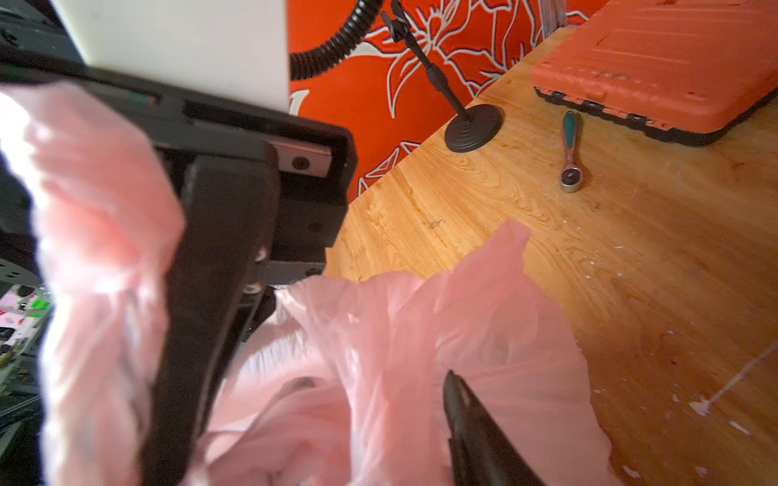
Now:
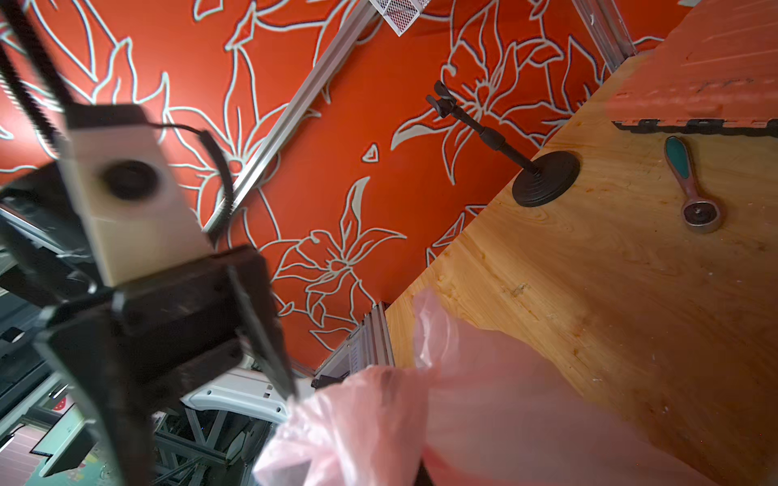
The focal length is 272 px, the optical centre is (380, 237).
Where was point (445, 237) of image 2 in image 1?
[378, 169]
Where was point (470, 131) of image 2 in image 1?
[417, 64]
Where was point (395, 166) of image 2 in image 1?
[337, 84]
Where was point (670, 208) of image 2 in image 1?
[554, 170]
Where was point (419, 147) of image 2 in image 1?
[364, 68]
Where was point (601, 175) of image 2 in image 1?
[515, 134]
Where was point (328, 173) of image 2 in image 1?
hidden
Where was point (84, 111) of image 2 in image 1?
moved
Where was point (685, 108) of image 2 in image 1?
[584, 89]
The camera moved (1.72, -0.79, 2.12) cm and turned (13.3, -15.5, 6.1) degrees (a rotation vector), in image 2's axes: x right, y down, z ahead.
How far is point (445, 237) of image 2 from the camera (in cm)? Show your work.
Match in image 1: (378, 169)
Lens distortion: small
Corrected for the turn = (378, 169) rotated by (-13.3, 15.5, -6.1) degrees = (448, 229)
Disparity in y = 229 - 237 = -8 px, too small to triangulate
Depth ≈ 68.9 cm
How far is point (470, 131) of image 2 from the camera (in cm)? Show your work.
Match in image 1: (417, 64)
Lens distortion: small, but non-square pixels can throw off triangulation
Depth ≈ 60.1 cm
